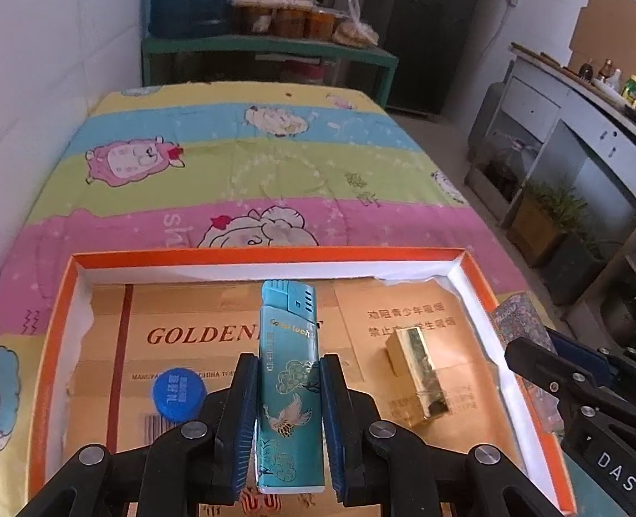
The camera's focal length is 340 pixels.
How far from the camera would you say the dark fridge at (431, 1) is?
154 cm.
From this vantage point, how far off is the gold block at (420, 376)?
19 cm.
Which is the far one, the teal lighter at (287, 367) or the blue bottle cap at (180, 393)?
The blue bottle cap.
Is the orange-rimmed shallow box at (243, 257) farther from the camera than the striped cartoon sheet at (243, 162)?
No.
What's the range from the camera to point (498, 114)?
131 cm.
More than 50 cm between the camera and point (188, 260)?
No.
